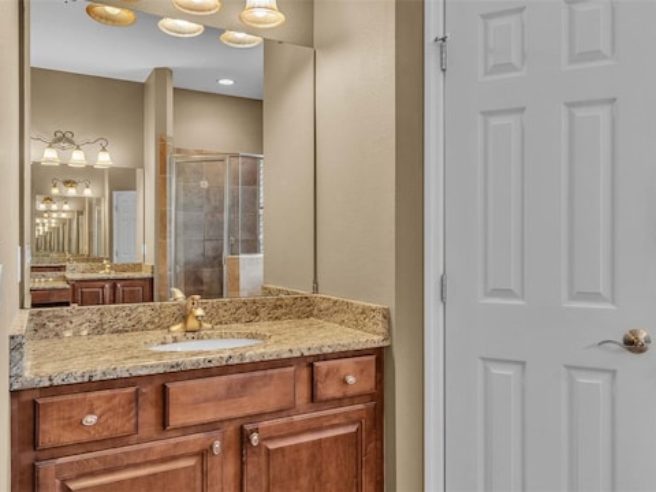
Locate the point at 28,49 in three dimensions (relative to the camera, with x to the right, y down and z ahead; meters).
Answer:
(-1.07, -0.70, 1.99)

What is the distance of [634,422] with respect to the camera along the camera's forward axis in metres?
1.64

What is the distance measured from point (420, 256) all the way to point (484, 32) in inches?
32.1

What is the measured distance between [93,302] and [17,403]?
70cm

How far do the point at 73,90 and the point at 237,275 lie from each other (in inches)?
38.1

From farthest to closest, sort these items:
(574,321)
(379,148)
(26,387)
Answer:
(379,148), (574,321), (26,387)

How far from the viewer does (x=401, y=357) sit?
6.74ft

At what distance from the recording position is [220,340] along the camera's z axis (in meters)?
2.17

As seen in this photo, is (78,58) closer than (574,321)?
No

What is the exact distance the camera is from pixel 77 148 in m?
2.16

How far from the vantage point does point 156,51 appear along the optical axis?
2282 mm

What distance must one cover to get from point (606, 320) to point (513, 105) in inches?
29.8

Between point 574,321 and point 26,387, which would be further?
point 574,321

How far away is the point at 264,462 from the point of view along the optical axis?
1819 millimetres

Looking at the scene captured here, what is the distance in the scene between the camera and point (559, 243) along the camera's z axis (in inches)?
69.8

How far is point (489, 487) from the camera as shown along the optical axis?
191 centimetres

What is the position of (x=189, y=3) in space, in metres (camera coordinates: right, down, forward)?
(-0.56, -0.99, 2.26)

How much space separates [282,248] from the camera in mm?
2515

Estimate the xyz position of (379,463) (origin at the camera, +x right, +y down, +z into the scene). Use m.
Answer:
(0.19, 0.81, 2.07)

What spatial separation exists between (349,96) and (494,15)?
2.10ft

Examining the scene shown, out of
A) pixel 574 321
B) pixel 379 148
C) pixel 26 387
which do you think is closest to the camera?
pixel 26 387

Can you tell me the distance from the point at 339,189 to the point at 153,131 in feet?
2.62
